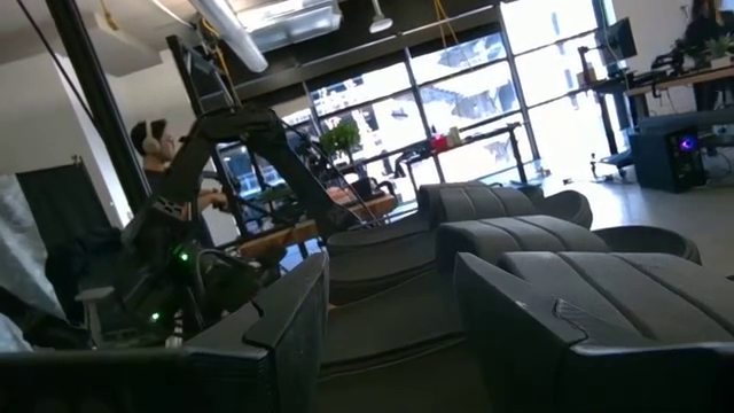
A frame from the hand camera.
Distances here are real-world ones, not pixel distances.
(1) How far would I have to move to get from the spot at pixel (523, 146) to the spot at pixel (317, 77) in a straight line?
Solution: The vector from the spot at pixel (523, 146) to the spot at pixel (317, 77) has a length of 238 centimeters.
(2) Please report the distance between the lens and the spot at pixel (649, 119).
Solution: Along the camera's viewing axis, the spot at pixel (649, 119) is 293 centimeters out.
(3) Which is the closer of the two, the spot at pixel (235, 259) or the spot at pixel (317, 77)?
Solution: In the comparison between the spot at pixel (235, 259) and the spot at pixel (317, 77), the closer to the camera is the spot at pixel (235, 259).
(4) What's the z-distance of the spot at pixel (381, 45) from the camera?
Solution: In camera coordinates, the spot at pixel (381, 45) has a depth of 405 centimeters.
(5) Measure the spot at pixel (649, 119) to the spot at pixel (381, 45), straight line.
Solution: In the real scene, the spot at pixel (649, 119) and the spot at pixel (381, 45) are separated by 259 centimeters, point to point.
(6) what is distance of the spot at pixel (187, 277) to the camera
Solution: Looking through the camera, the spot at pixel (187, 277) is about 52 centimeters away.
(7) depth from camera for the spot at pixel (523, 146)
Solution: The estimated depth of the spot at pixel (523, 146) from the camera is 403 centimeters.
